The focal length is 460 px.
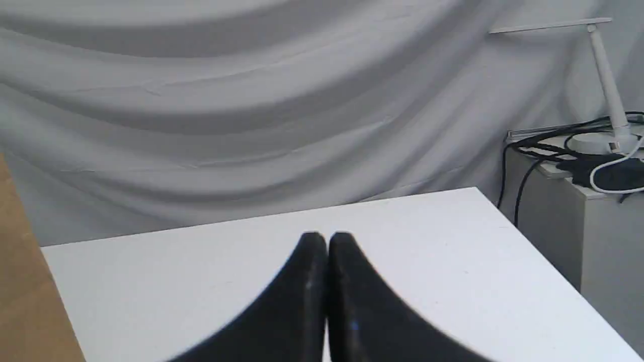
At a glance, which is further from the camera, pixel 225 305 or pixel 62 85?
pixel 62 85

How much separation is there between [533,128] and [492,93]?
162mm

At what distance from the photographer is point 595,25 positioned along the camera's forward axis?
103.8 centimetres

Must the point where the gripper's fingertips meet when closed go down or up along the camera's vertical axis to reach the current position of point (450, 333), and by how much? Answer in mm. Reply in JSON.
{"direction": "down", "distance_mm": 135}

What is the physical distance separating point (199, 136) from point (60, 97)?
1.184ft

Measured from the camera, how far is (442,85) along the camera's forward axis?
118.6cm

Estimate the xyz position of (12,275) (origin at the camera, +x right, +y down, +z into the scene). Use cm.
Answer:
(-19.8, 7.6, 29.0)

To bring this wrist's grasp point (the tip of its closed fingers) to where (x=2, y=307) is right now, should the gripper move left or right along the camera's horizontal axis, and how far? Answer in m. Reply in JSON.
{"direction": "left", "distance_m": 0.201}

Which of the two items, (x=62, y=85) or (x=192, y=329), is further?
(x=62, y=85)

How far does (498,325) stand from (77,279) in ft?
1.669

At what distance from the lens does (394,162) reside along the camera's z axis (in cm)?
123.6

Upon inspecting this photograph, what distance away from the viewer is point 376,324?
72 mm

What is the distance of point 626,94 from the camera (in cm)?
118.9

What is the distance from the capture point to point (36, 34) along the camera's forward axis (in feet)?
3.758

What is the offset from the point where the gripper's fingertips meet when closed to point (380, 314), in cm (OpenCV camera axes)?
(0.9, -0.3, -4.6)

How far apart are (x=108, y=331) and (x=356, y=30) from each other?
2.772 feet

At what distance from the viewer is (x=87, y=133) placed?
47.47 inches

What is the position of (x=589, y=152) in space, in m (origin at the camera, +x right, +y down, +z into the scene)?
(0.594, -0.005, 1.038)

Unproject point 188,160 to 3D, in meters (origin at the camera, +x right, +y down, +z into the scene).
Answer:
(-0.372, 0.014, 1.231)

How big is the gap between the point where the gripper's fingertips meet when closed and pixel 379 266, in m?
0.430

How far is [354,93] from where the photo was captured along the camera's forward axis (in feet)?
3.818

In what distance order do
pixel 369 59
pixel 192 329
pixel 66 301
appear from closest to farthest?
1. pixel 192 329
2. pixel 66 301
3. pixel 369 59

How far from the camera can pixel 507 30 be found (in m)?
1.123

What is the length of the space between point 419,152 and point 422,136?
46 mm

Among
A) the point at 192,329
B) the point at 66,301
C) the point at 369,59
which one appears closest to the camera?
the point at 192,329

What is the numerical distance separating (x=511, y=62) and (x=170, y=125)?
0.894 m

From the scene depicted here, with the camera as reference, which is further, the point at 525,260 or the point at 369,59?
the point at 369,59
